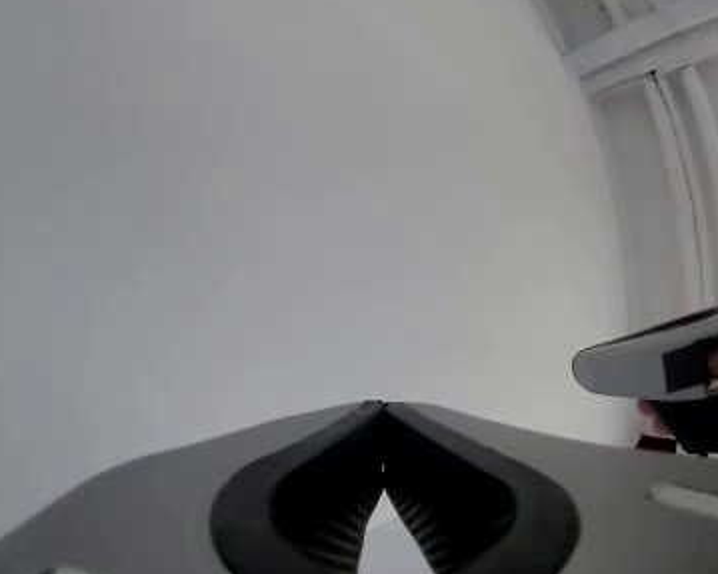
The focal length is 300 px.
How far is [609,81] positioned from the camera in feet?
3.035

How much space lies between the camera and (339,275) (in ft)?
1.226

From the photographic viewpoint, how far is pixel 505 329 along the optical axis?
0.541 m

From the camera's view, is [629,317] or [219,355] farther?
[629,317]

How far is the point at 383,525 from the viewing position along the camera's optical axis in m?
0.402

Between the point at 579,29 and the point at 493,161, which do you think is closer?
the point at 493,161

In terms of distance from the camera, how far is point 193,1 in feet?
0.893

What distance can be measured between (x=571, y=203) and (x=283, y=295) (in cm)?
86.4

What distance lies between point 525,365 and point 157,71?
0.778 metres

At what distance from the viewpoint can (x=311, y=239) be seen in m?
0.356

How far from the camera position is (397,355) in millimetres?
414

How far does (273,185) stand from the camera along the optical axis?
33.4 centimetres

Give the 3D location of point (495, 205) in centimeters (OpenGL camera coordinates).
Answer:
(26.8, 15.9, -54.5)

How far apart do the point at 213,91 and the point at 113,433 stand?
0.386 m

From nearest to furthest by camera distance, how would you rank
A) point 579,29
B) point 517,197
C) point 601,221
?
point 517,197, point 601,221, point 579,29

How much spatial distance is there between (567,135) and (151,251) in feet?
3.762

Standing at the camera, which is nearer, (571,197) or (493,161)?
(493,161)

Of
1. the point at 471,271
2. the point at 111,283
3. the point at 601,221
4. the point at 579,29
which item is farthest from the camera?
the point at 579,29

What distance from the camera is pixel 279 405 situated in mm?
331

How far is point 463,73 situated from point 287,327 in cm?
61.6

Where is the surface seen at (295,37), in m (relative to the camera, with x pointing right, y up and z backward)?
(-0.097, 0.356, -0.346)

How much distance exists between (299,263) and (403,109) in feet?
1.019

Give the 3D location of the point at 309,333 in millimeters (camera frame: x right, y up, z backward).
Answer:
(-58, -54, -352)
